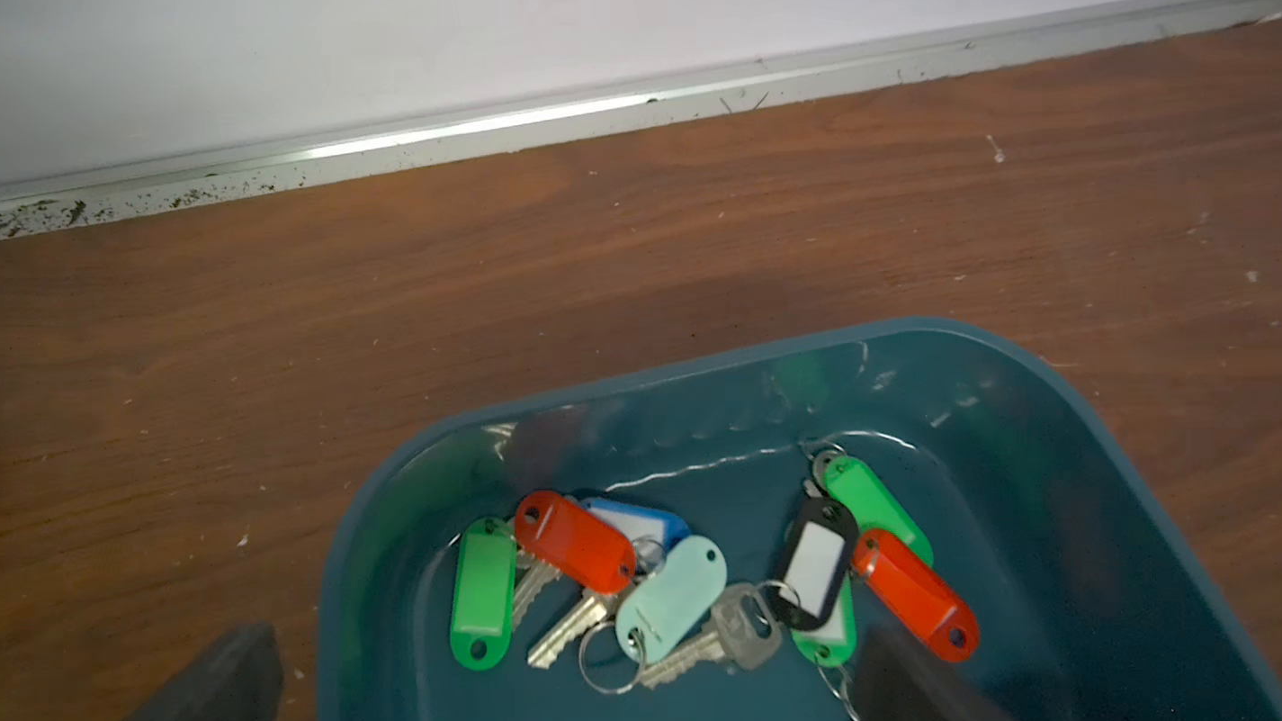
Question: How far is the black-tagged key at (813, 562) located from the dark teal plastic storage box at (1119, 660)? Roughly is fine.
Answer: Approx. 93 mm.

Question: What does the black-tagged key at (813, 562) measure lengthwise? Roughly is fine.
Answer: Approx. 47 mm.

